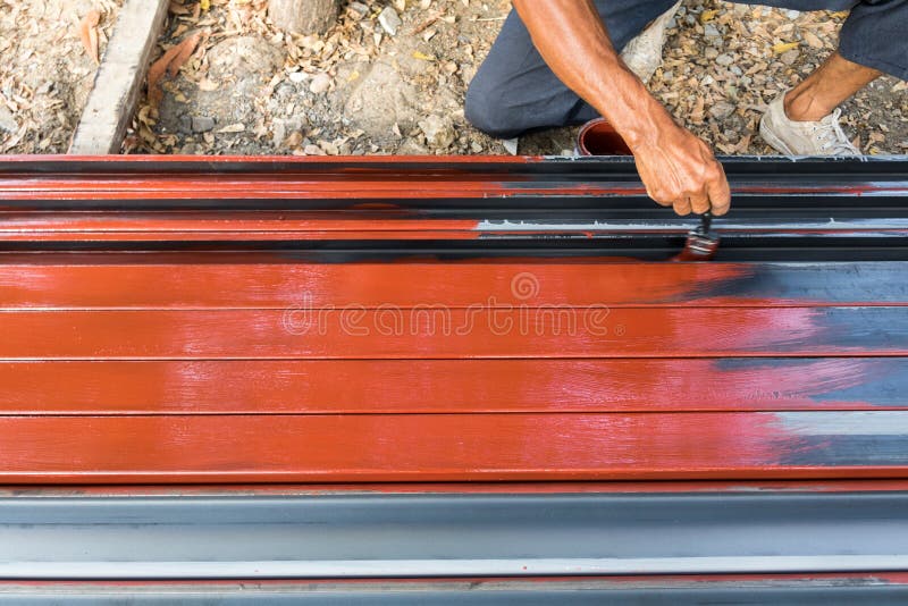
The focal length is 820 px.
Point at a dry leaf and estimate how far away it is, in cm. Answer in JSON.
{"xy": [170, 65], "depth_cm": 150.7}
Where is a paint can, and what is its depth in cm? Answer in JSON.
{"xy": [600, 140], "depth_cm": 136.5}
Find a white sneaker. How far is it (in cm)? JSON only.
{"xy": [804, 133], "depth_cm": 143.4}
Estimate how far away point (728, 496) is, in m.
0.903
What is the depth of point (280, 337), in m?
0.964
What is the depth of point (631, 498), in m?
0.901
